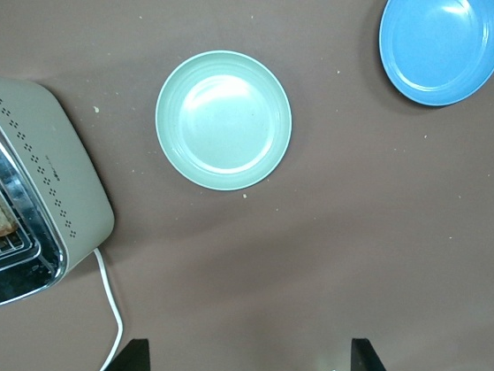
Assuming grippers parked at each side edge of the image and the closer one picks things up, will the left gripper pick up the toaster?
Yes.
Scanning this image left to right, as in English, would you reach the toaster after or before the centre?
Before.
